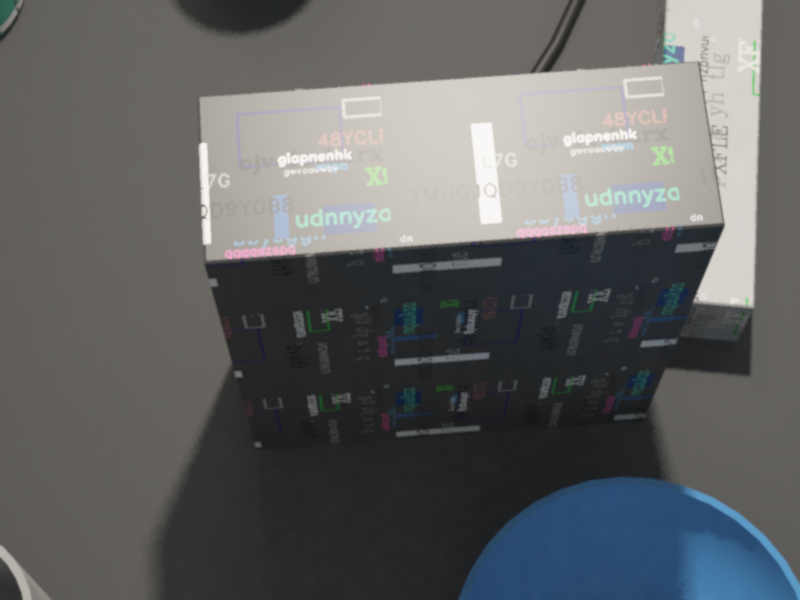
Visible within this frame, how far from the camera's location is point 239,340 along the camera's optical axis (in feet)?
2.09

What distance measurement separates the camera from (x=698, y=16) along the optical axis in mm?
795

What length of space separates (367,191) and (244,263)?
0.05 m

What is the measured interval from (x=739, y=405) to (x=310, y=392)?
198 millimetres

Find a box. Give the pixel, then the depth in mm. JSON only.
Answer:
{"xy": [456, 249], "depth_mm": 574}

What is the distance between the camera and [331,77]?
83.3 centimetres

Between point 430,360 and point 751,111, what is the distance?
205 mm

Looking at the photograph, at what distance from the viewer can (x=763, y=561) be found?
0.71 metres

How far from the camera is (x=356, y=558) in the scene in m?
0.75

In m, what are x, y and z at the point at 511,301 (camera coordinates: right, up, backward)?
(0.039, -0.001, -0.622)

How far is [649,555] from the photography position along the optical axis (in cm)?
73.9

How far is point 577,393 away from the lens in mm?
727

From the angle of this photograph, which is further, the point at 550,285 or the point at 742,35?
the point at 742,35

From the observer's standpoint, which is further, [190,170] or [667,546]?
[190,170]

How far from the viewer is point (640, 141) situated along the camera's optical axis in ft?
1.91

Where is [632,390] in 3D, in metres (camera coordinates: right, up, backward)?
(0.095, -0.037, -0.729)

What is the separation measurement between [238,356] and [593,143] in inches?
6.24

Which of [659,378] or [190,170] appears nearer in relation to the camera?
[659,378]
